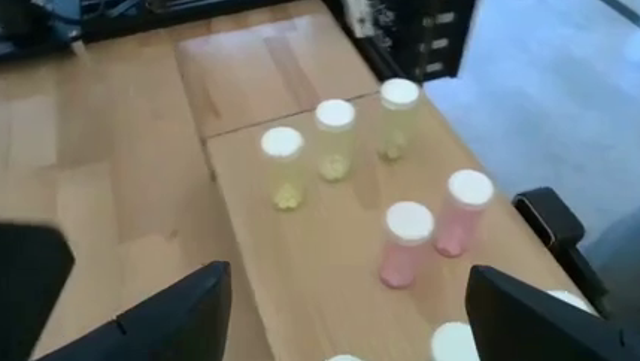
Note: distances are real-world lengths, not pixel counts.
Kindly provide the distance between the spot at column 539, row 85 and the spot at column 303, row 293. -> Around 185.1 cm, point to point.
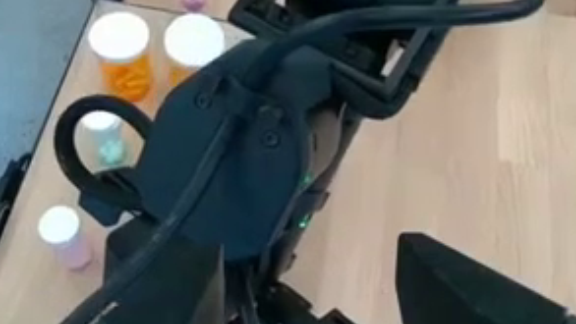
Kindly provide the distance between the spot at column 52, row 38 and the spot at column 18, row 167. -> Around 122.6 cm, point to point.
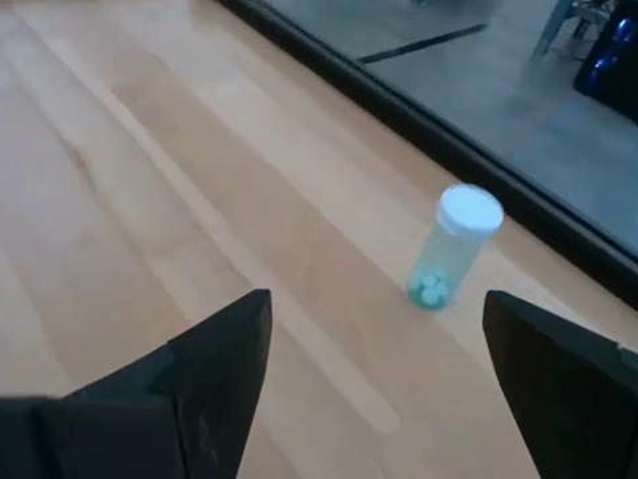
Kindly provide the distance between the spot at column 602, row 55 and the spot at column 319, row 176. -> Around 276.5 cm, point to point.
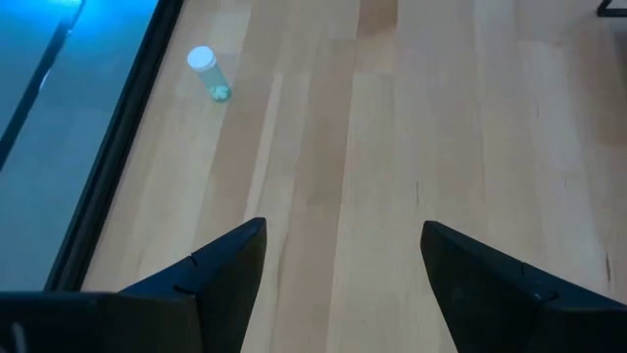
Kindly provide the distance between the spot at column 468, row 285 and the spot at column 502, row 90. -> Around 34.2 cm, point to point.
